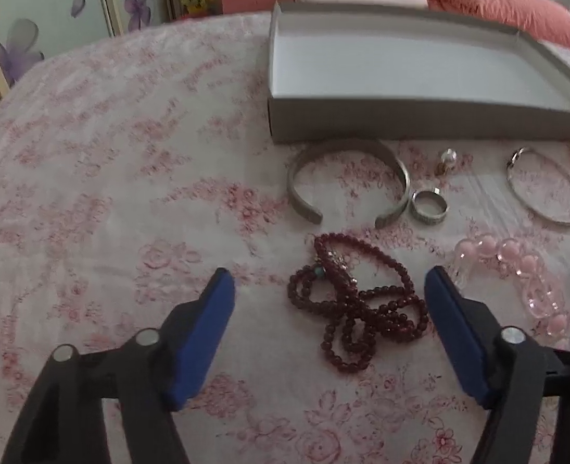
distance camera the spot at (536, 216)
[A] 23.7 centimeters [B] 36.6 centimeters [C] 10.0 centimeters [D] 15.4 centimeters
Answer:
D
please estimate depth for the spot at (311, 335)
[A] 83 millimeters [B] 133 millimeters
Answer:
B
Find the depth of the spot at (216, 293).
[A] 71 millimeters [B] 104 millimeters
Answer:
B
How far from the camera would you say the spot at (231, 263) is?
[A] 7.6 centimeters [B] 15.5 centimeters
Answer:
B
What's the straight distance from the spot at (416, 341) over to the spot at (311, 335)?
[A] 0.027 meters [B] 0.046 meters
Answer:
B
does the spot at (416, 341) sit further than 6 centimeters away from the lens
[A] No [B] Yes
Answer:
B
